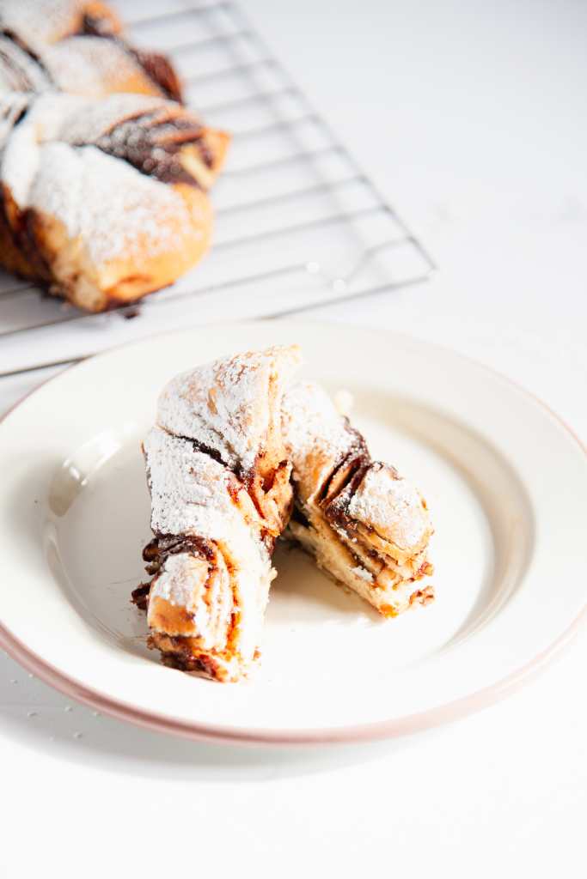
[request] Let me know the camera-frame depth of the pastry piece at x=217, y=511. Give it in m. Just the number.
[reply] 0.542
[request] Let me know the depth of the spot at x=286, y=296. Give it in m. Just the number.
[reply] 0.741
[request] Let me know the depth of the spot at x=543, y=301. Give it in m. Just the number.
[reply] 0.750
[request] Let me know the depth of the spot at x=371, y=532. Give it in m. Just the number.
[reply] 0.556
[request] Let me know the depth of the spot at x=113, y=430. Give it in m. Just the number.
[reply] 0.634
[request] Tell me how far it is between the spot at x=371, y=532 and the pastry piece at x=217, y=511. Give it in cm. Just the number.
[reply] 5.4
